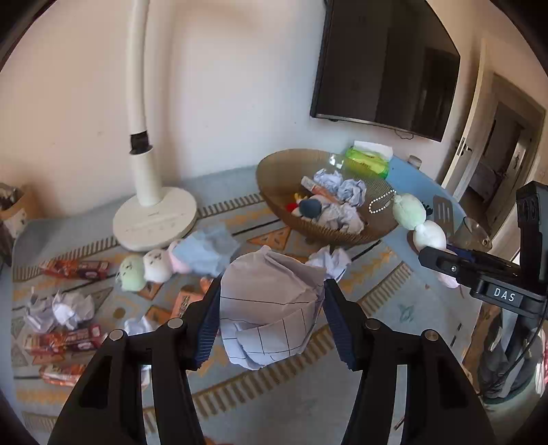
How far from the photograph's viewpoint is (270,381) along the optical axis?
0.577 ft

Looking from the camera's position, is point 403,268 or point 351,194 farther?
point 351,194

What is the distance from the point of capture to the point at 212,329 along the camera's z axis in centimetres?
8.7

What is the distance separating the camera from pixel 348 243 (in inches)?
10.85

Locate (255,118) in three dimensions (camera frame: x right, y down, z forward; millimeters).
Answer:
(-35, -242, 416)

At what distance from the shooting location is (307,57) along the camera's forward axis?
357 millimetres

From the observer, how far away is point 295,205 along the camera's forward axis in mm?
396

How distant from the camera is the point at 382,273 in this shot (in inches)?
11.90

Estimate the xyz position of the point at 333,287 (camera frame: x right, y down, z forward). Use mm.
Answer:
(32, 30, 102)

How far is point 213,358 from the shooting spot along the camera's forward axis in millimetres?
187

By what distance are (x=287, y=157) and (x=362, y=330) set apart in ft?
1.31

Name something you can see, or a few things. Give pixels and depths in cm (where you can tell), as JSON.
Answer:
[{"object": "toy", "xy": [416, 219]}, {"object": "blue paper ball", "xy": [205, 249], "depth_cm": 21.6}]

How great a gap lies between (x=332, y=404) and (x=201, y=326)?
0.628ft

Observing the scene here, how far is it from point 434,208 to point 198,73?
1.660ft

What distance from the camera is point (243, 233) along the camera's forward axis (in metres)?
0.33

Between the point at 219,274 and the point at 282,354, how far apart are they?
133mm

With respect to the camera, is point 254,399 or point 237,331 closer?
point 237,331

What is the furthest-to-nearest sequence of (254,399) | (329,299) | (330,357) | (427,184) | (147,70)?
(427,184) > (147,70) > (330,357) > (254,399) > (329,299)
